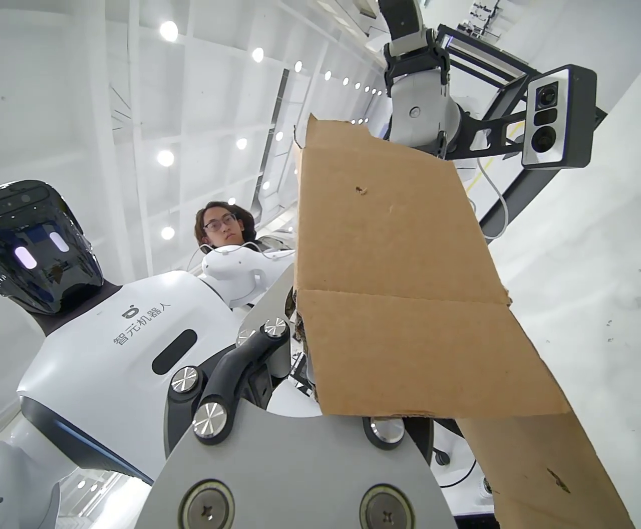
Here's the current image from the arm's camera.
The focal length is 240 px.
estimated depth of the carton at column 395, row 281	77 mm
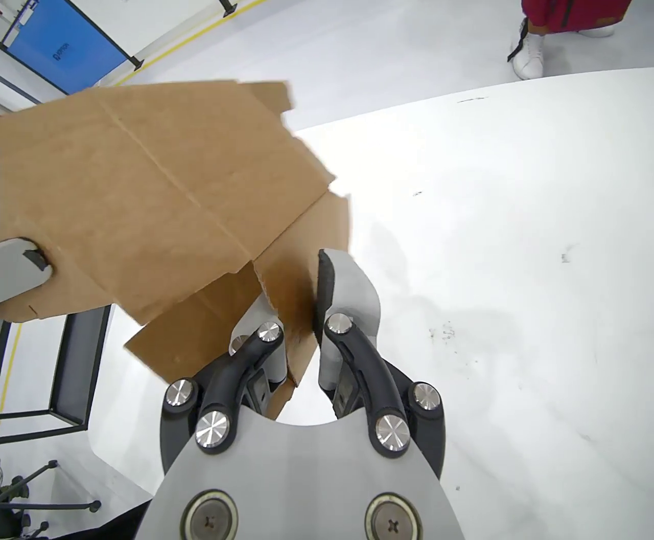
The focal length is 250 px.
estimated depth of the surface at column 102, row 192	83 mm
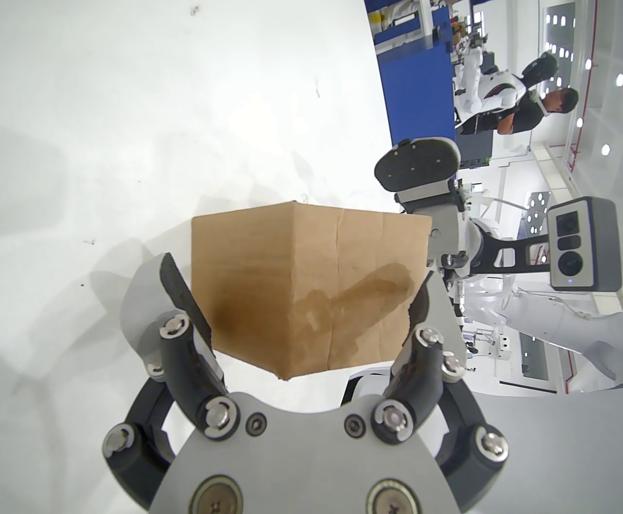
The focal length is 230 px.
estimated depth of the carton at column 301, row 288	103 mm
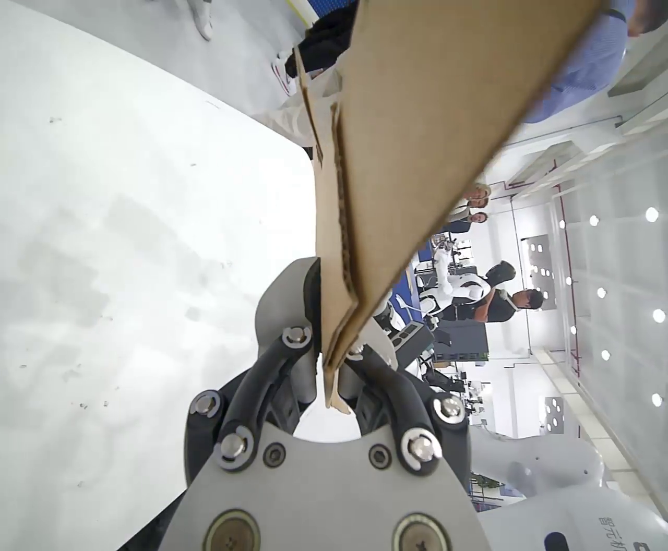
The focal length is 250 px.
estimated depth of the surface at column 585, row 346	5373 mm
